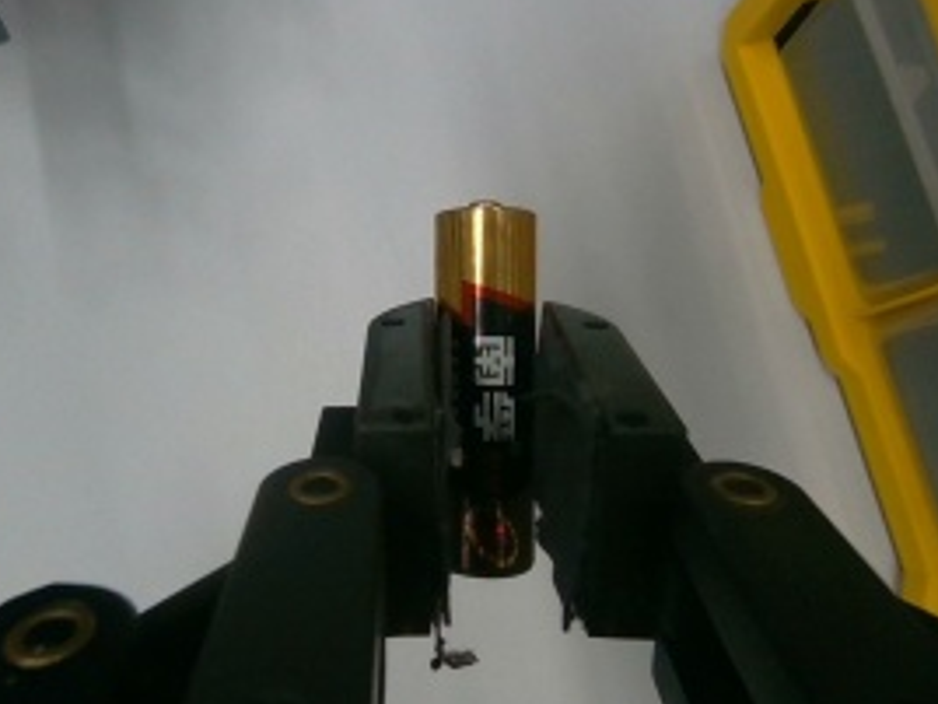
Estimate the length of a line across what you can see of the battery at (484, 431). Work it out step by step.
Actual span ≈ 5.0 cm
Edges: (484, 201), (484, 576)
Span in the image = 576 − 201 = 375 px
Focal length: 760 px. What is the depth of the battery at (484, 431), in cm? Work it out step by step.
Depth = focal length × actual span / span in the image = 760 × 5.0 / 375 = 10.1 cm
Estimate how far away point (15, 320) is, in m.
0.314
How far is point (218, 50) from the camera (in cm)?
33.9
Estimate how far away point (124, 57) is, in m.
0.337
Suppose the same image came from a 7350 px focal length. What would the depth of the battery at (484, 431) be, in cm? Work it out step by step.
Depth = focal length × actual span / span in the image = 7350 × 5.0 / 375 = 98.0 cm
